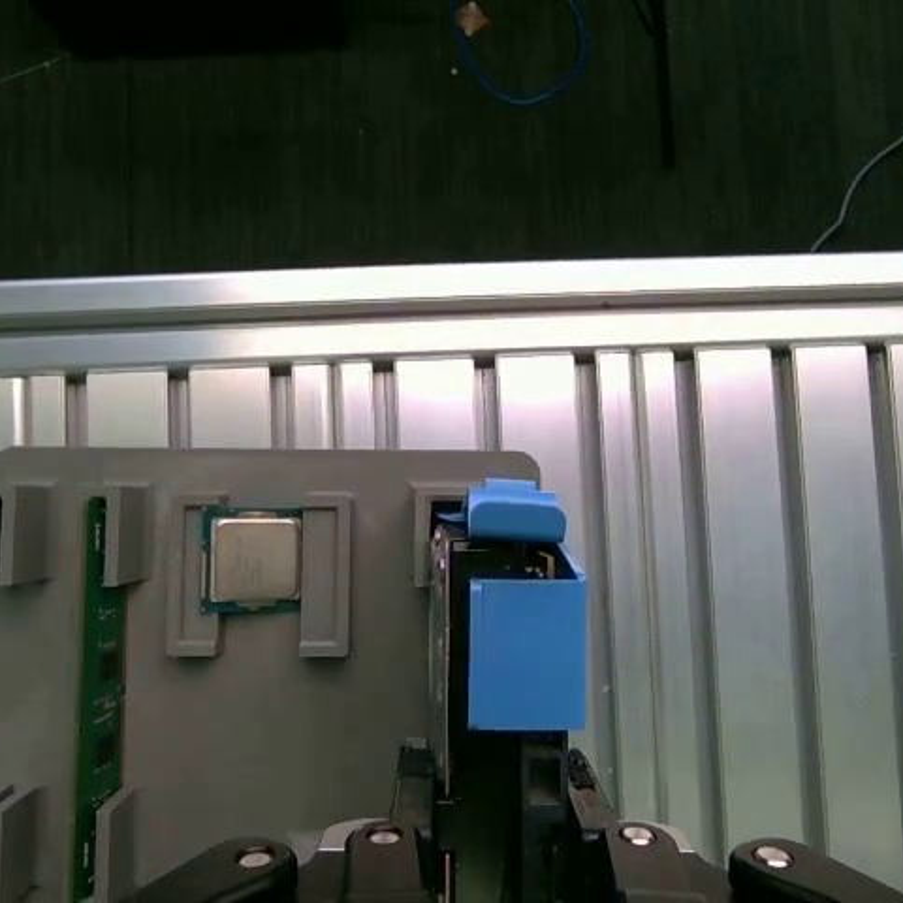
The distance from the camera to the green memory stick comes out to 9.9 inches.
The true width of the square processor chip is 1.3 inches.
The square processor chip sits 10.5 inches from the camera.
